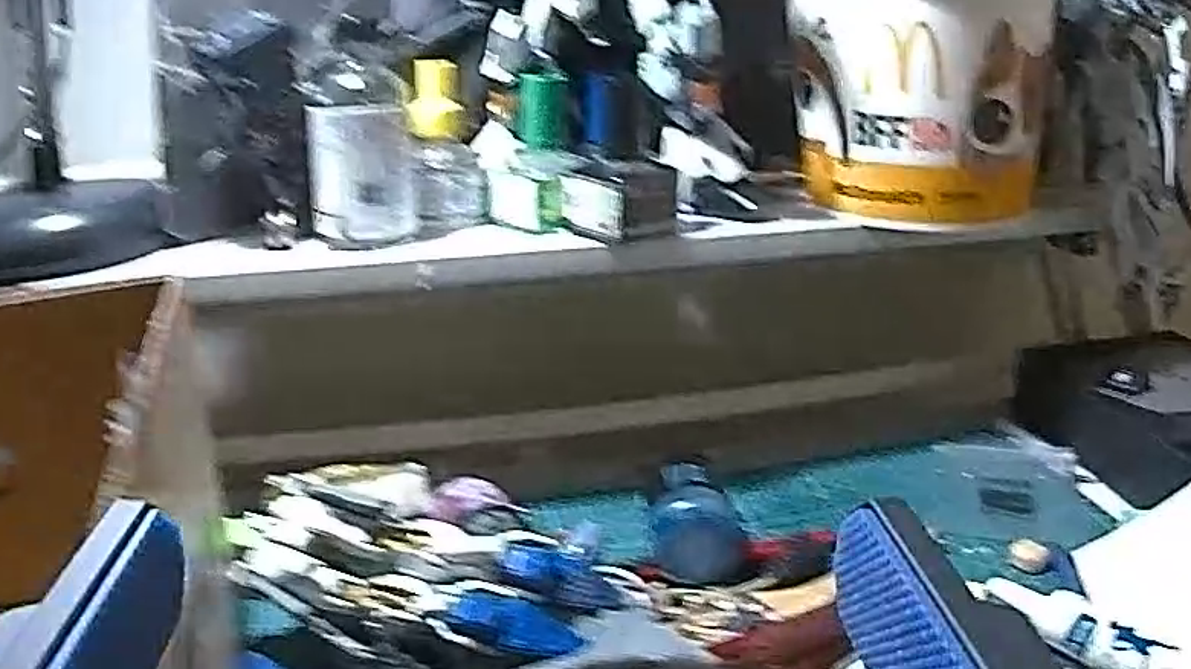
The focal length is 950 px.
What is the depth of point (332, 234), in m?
0.454
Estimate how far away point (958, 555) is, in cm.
40.8
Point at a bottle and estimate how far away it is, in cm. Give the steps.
Pixel: (347, 101)
Edges: (352, 51), (366, 246)
Size in pixels = sqrt((366 - 352)**2 + (246 - 51)**2) = 196 px
True size ~ 9.6 cm
Depth = focal length * true size / size in pixels = 950 * 9.6 / 196 = 46.5 cm
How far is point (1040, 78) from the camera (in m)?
0.435
